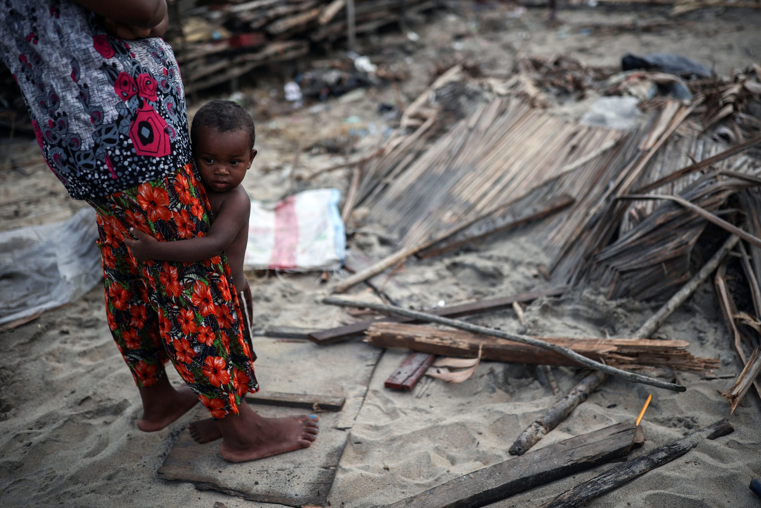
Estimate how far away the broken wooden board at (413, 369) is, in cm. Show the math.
Endpoints: (384, 386), (435, 356)
Physical size ≈ 30.8 cm
Size in pixels = sqrt((435 - 384)^2 + (386 - 356)^2) = 59 px
Focal length ≈ 490 px
Distance = focal length * physical size / size in pixels = 490 * 30.8 / 59 = 255.8 cm
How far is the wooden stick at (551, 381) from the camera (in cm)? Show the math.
Endpoints: (543, 365), (557, 394)
Physical size ≈ 16.3 cm
Size in pixels = sqrt((557 - 543)^2 + (394 - 365)^2) = 32 px
Distance = focal length * physical size / size in pixels = 490 * 16.3 / 32 = 249.6 cm
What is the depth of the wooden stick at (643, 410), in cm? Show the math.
Endpoints: (651, 394), (636, 425)
Physical size ≈ 15.3 cm
Size in pixels = sqrt((651 - 636)^2 + (425 - 394)^2) = 34 px
Distance = focal length * physical size / size in pixels = 490 * 15.3 / 34 = 220.5 cm
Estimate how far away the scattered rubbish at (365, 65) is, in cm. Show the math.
Endpoints: (354, 66), (377, 66)
Physical size ≈ 34.4 cm
Size in pixels = 377 - 354 = 23 px
Distance = focal length * physical size / size in pixels = 490 * 34.4 / 23 = 732.9 cm
